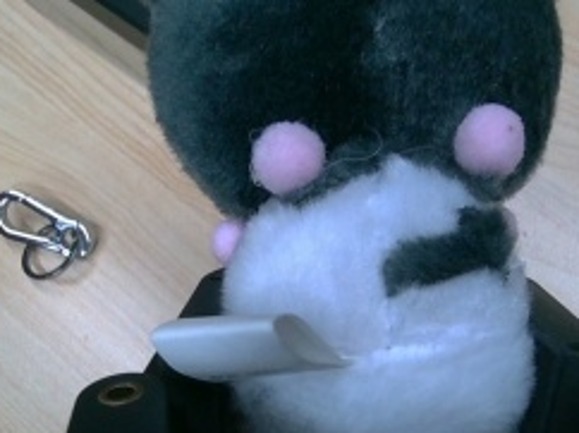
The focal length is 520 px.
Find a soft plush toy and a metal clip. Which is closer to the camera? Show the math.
Soft plush toy: at (352, 113), depth ≈ 6.7 cm
Metal clip: at (65, 238), depth ≈ 23.9 cm
Comparison: 6.7 < 23.9
Closer to the camera: soft plush toy
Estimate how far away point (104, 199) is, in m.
0.246
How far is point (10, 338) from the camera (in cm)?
24.0
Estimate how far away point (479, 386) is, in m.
0.072
